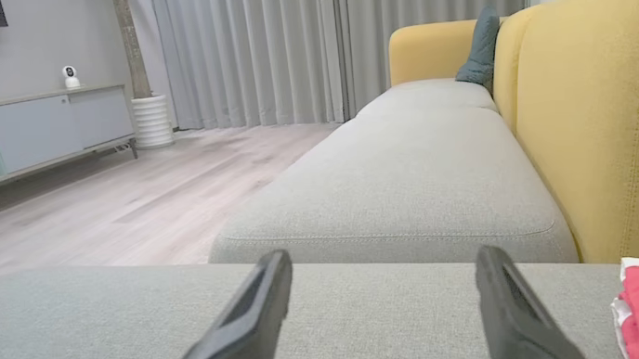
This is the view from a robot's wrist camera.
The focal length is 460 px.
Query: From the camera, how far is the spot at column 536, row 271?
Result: 41.4 cm
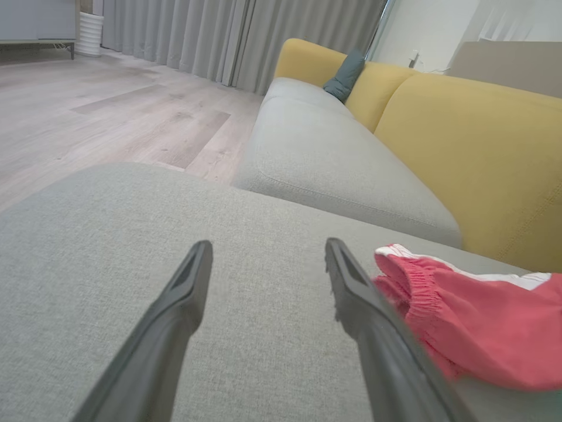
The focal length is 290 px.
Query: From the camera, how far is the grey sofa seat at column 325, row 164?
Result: 70.6 cm
